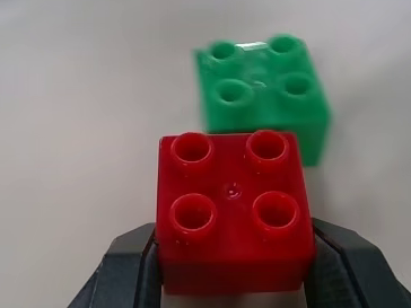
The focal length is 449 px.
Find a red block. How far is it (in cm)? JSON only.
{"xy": [233, 212], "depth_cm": 8.7}
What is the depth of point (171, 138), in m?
0.098
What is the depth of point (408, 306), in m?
0.064
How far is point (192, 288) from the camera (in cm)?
9.2
